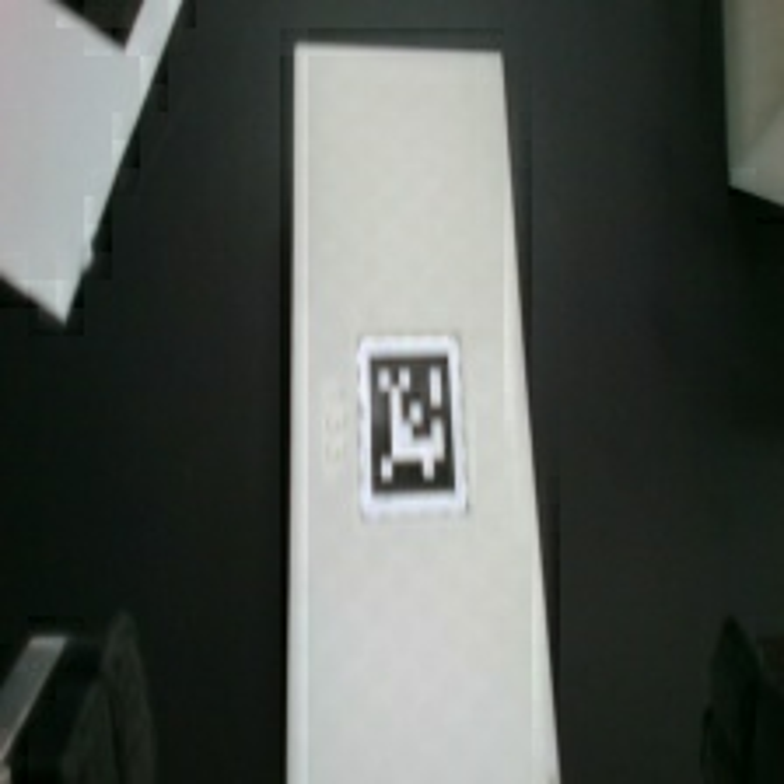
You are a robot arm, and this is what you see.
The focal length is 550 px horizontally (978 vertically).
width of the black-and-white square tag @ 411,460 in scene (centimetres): 2.4
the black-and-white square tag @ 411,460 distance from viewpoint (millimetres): 130
